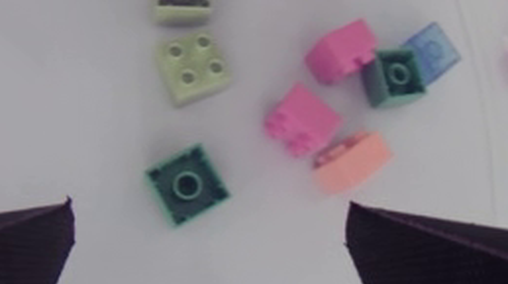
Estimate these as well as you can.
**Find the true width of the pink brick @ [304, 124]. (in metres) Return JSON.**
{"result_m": 0.032}

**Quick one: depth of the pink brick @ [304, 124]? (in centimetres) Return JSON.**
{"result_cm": 22.3}

